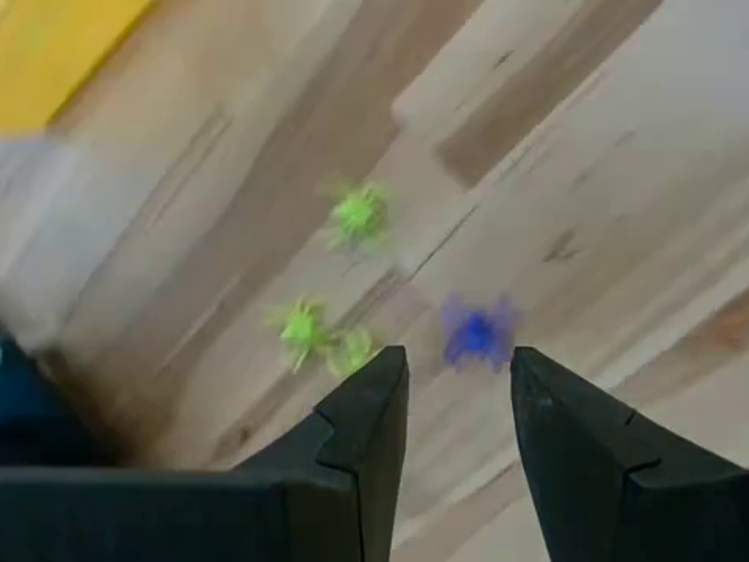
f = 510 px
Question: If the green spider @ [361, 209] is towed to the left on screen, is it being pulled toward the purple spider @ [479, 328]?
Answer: No

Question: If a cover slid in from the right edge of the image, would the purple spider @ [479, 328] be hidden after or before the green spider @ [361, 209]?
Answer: Before

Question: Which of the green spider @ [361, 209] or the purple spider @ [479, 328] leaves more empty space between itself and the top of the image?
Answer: The purple spider

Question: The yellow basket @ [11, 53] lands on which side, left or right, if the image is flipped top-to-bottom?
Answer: Left

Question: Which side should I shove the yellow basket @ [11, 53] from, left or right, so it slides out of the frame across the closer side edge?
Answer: Right

